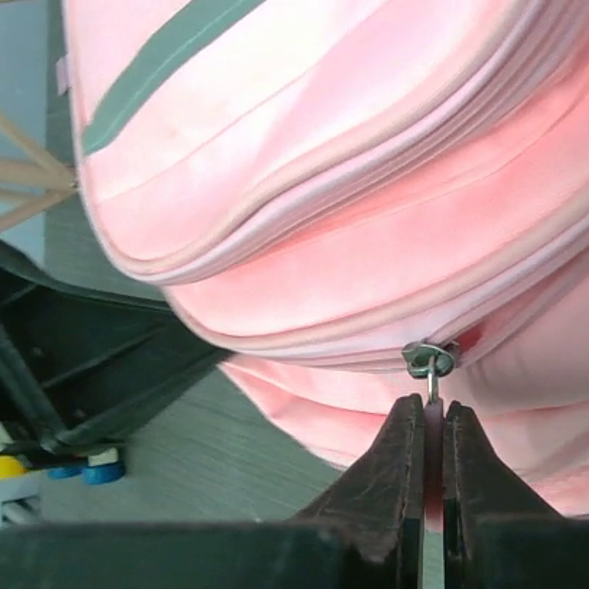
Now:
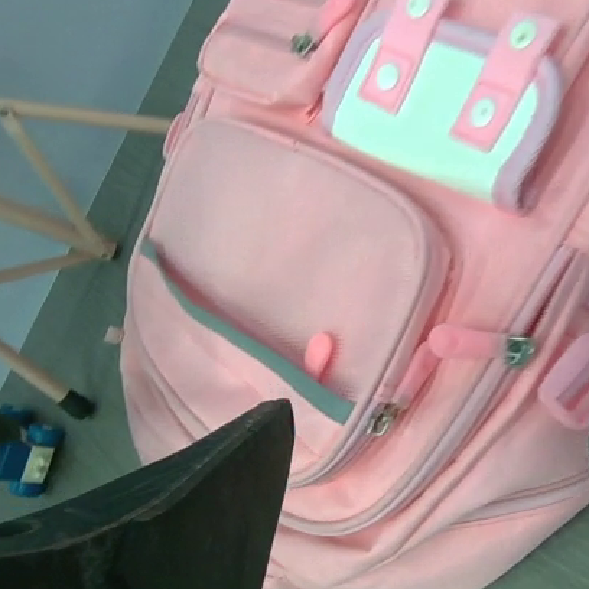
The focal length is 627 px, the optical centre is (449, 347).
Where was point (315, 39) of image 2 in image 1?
out of view
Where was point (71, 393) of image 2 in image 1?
hidden
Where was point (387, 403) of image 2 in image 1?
out of view
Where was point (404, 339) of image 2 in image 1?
out of view
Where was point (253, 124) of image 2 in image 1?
out of view
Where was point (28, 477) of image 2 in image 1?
[98, 460]
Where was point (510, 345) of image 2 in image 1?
out of view
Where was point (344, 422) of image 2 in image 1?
out of view
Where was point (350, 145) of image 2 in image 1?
out of view
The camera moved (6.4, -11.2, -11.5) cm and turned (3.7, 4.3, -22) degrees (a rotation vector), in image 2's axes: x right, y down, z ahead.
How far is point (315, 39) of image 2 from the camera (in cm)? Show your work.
In image 1: out of view, so can't triangulate
Depth: about 31.0 cm
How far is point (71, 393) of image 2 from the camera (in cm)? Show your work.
In image 1: hidden, so can't triangulate
Depth: about 54.5 cm
